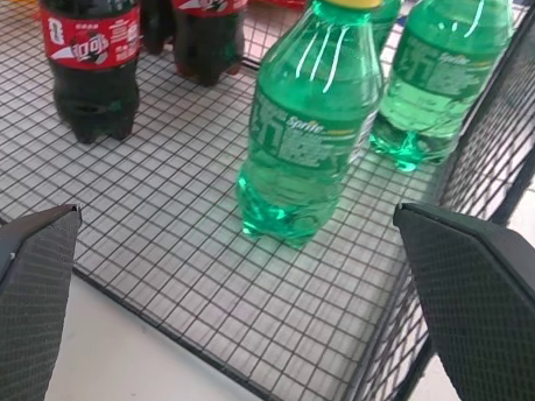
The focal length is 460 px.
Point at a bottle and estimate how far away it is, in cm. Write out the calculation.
Position in the image: (318, 89)
Opposite edges: (257, 82), (376, 110)
Apparent size = √((376 - 257)² + (110 - 82)²) = 122 px
True size ≈ 5.9 cm
Distance from the camera = focal length · true size / apparent size = 460 · 5.9 / 122 = 22.2 cm
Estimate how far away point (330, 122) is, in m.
0.22
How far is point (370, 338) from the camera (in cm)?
24.8
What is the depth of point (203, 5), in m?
0.35
